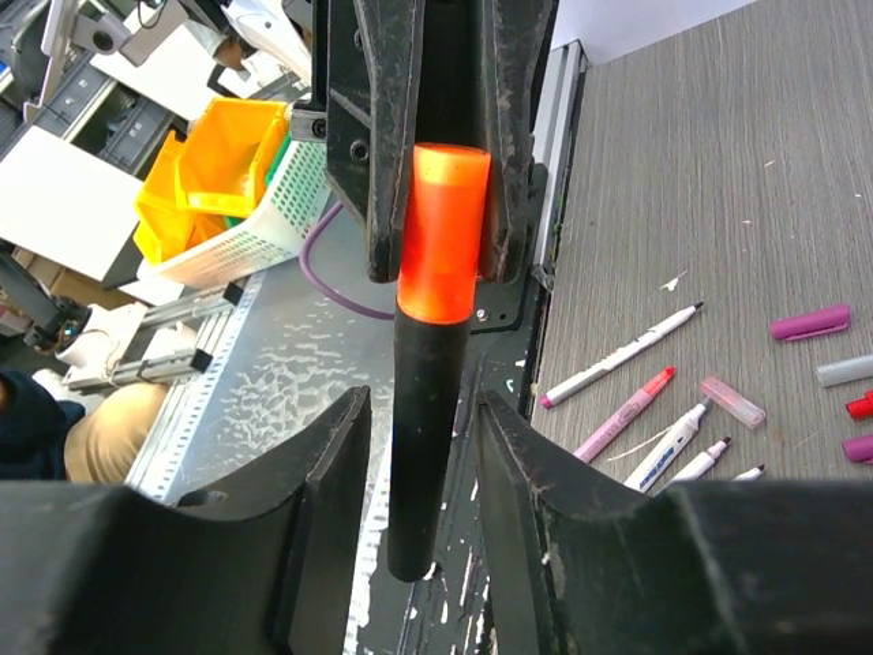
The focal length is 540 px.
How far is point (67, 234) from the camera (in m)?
2.991
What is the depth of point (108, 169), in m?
3.179
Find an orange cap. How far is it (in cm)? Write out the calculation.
Pixel: (450, 173)
Edge pixels: (432, 322), (453, 146)
Apparent span = √((453 − 432)² + (322 − 146)²) = 177 px
Physical span ≈ 3.3 cm
Distance from the camera = focal length × physical span ÷ apparent span = 540 × 3.3 ÷ 177 = 10.1 cm
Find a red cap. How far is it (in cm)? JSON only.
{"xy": [860, 408], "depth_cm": 28.7}
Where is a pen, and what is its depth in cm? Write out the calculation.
Pixel: (580, 381)
Edge pixels: (542, 404), (703, 305)
Apparent span = √((703 − 542)² + (404 − 305)²) = 189 px
Physical span ≈ 13.5 cm
Distance from the camera = focal length × physical span ÷ apparent span = 540 × 13.5 ÷ 189 = 38.6 cm
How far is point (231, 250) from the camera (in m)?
0.741
